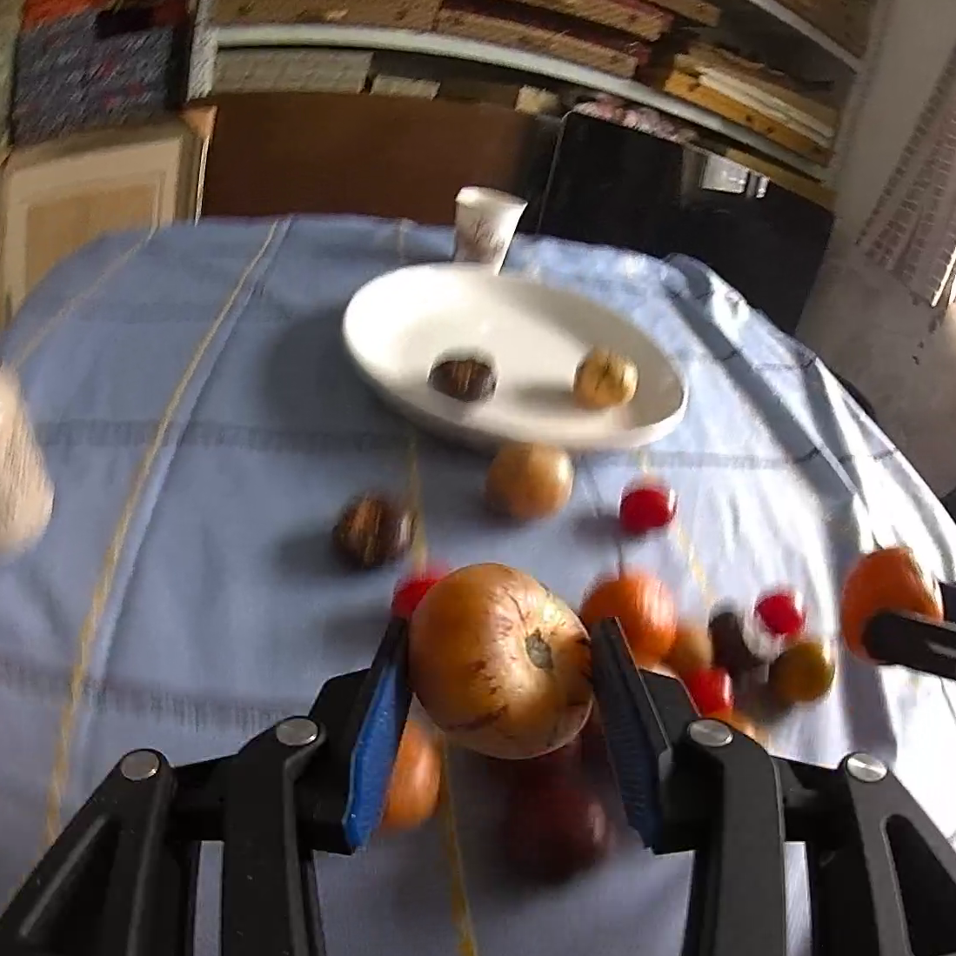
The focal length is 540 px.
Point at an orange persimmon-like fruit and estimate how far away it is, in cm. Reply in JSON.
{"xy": [498, 651], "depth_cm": 10.1}
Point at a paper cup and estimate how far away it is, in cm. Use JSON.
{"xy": [488, 215], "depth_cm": 49.1}
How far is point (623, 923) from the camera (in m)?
0.147
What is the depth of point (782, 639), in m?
0.250
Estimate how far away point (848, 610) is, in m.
0.160
